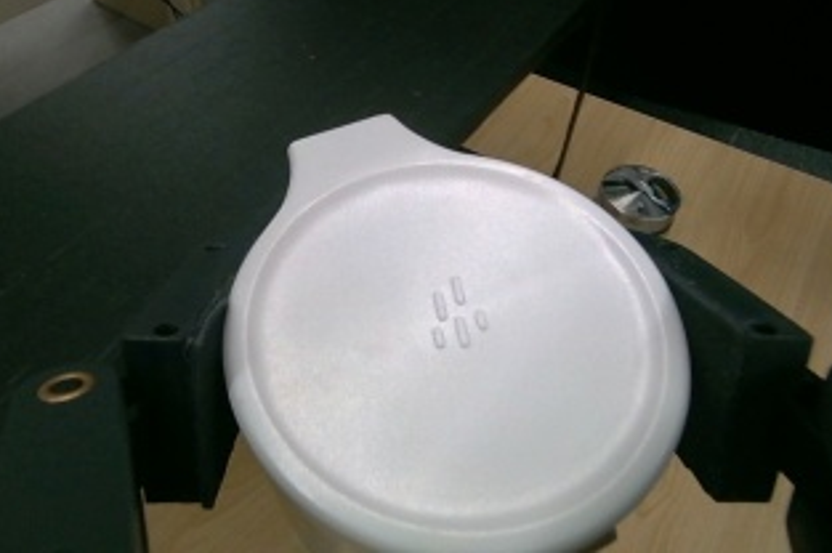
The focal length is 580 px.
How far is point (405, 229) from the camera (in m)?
0.094
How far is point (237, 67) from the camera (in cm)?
30.1
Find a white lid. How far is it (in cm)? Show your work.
Pixel: (455, 360)
Edge pixels: (236, 277), (673, 445)
Span in pixels = sqrt((673 - 236)**2 + (445 - 277)**2) = 468 px
True span ~ 6.5 cm
Depth = focal length * true span / span in pixels = 580 * 6.5 / 468 = 8.1 cm
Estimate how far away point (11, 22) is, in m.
2.052
